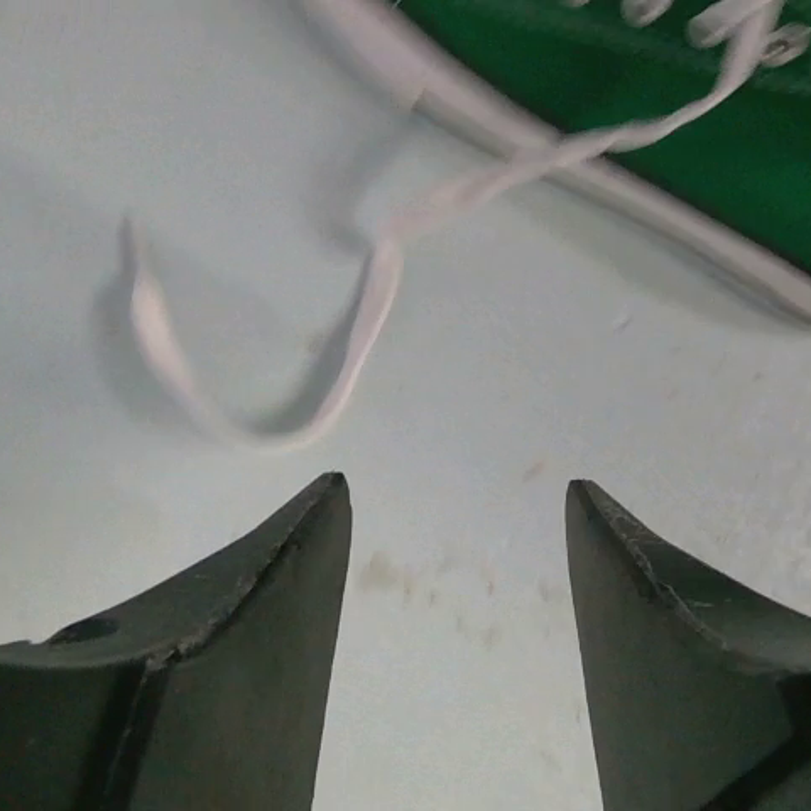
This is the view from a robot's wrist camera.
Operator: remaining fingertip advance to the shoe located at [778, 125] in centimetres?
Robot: 9.8
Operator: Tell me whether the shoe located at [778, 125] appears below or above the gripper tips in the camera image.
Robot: above
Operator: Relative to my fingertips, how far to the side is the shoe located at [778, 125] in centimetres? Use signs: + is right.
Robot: +8.7
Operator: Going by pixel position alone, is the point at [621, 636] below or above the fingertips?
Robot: below
